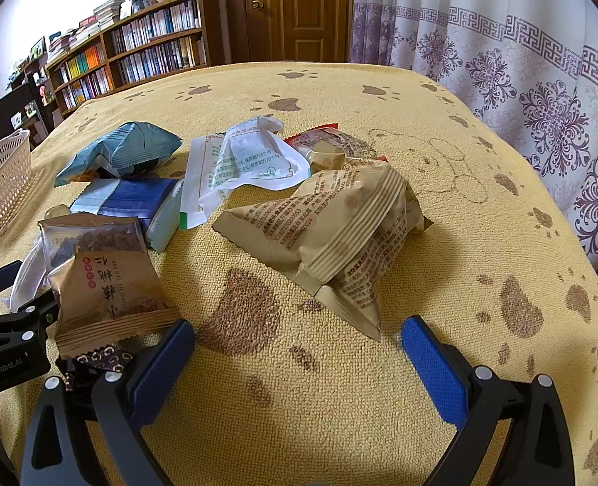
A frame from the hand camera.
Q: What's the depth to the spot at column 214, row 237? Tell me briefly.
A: Roughly 14.5 centimetres.
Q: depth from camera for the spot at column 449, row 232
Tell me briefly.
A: It's 14.6 centimetres away.
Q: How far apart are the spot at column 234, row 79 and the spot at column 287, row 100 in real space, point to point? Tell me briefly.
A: About 14.7 centimetres.
